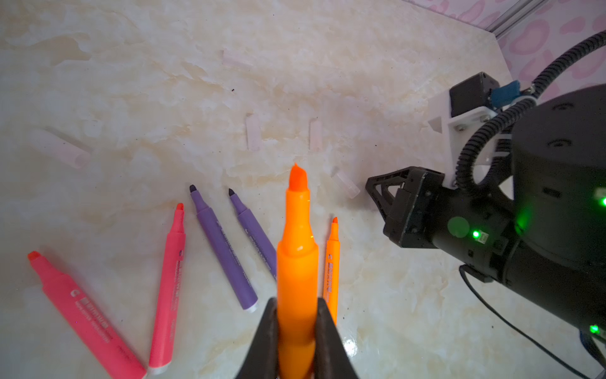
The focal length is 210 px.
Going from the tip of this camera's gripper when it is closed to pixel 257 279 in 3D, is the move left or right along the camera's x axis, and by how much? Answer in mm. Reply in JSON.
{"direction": "left", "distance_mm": 37}

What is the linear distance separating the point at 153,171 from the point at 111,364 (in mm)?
143

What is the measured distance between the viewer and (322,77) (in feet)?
1.012

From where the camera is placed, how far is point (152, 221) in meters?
0.192

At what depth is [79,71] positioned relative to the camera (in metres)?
0.202

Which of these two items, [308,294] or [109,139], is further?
[109,139]

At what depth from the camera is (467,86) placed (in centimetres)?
18.2

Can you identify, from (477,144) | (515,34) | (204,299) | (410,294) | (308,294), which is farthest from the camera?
(515,34)

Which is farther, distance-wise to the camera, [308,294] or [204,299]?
[204,299]

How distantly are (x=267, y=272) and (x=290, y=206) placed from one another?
6.49 inches

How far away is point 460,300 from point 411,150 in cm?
21.2

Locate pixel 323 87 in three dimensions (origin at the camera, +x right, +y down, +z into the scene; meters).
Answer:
(0.041, -0.136, 0.304)

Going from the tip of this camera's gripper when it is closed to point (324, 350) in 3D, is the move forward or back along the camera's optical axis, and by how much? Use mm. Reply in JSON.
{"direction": "back", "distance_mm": 34}

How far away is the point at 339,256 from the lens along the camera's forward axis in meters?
0.249

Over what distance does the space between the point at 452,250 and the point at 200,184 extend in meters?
0.231

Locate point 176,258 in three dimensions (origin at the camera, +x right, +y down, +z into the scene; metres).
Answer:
(-0.101, 0.056, 0.182)

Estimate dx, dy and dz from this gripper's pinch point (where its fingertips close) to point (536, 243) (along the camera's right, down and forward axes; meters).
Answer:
(0.126, -0.024, 0.016)

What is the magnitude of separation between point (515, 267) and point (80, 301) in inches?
11.73

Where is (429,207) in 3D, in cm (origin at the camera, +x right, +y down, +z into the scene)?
(11.7, 1.5, 18.5)

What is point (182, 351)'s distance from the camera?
0.582 ft

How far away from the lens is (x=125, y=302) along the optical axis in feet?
0.565

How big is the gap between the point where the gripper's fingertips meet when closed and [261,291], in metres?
0.127

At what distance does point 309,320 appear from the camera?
0.229ft

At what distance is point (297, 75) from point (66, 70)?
241mm

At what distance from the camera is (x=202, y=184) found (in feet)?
0.705

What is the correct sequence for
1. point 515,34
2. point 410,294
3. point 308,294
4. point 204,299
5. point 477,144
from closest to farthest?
point 308,294
point 477,144
point 204,299
point 410,294
point 515,34

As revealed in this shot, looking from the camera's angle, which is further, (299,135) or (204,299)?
(299,135)
